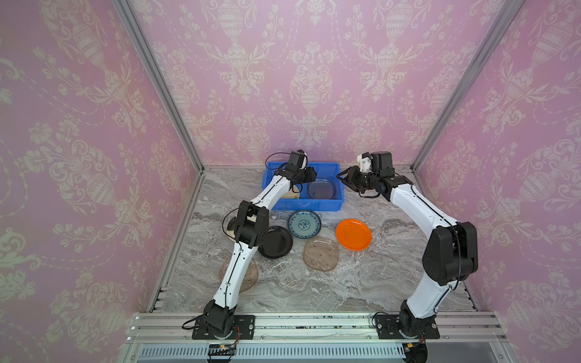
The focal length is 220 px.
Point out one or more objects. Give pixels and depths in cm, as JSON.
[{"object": "black round plate", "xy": [269, 244], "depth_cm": 93.7}]
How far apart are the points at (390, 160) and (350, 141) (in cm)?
45.8
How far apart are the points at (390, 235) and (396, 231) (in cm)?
3.4
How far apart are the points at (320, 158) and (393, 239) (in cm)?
54.8
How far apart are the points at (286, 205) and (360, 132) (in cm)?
50.9
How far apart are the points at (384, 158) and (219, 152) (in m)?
0.86
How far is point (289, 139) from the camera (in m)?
1.13
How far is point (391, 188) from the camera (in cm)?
64.2
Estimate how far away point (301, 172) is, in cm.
94.8
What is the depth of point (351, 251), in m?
0.93
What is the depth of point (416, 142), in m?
1.15
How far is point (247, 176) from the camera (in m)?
1.21
